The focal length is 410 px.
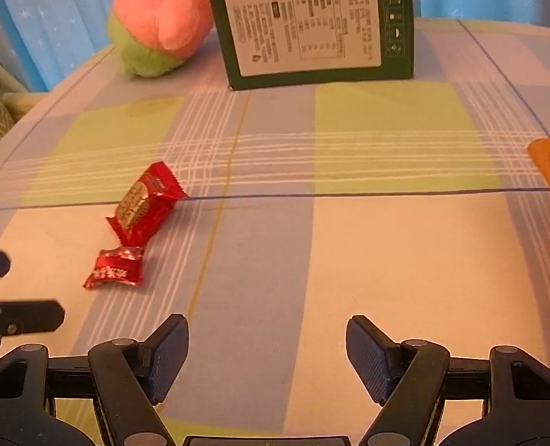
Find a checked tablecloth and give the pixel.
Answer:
(378, 129)

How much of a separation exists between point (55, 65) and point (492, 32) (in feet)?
4.01

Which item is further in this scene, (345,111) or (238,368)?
(345,111)

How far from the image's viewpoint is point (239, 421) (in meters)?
0.20

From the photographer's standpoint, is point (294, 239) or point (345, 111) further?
point (345, 111)

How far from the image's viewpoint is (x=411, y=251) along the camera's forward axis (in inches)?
10.33

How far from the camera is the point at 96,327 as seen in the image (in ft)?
0.84

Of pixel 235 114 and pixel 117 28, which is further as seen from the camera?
pixel 117 28

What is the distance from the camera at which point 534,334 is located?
0.668ft

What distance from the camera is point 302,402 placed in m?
0.20

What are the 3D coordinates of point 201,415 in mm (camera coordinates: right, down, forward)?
(-39, 104, 206)

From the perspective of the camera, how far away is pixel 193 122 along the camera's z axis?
414mm

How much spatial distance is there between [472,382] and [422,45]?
498mm

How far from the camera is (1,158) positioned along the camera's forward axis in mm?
446

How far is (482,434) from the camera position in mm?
55

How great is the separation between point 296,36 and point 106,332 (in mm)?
329

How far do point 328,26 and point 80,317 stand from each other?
34.8 centimetres

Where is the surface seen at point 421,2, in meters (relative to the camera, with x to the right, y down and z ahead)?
(0.257, -0.384, 0.622)
